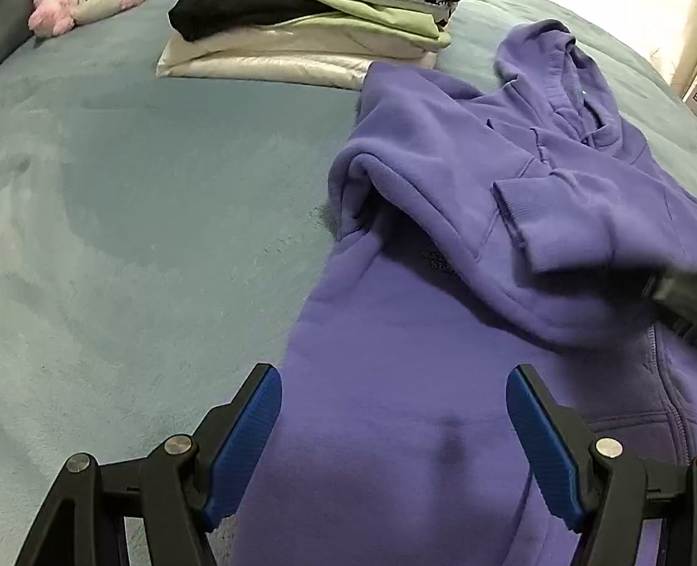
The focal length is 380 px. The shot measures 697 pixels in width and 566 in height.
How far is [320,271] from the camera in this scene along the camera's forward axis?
0.212 m

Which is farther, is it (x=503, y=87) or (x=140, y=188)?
(x=503, y=87)

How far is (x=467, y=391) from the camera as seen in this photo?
16.8 centimetres

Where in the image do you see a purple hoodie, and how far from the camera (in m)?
[453, 238], 0.181 m

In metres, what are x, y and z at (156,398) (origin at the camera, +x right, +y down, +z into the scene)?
(-0.093, 0.055, 0.158)

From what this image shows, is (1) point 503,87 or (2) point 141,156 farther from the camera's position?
(1) point 503,87

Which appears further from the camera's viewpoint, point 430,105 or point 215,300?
point 430,105

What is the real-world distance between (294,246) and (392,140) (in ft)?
0.288

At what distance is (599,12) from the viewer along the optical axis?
811 mm

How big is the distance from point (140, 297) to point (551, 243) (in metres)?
0.225

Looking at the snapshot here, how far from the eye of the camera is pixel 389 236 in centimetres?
21.6

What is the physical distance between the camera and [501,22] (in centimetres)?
54.3

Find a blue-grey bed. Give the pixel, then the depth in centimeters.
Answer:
[86, 226], 20.7 centimeters

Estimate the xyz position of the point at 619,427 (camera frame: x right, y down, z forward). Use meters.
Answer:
(0.147, 0.082, 0.158)

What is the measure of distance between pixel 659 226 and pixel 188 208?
420 mm

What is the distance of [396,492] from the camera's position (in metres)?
0.137

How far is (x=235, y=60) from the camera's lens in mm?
318

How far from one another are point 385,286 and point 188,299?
106mm

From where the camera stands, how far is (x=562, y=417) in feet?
0.258
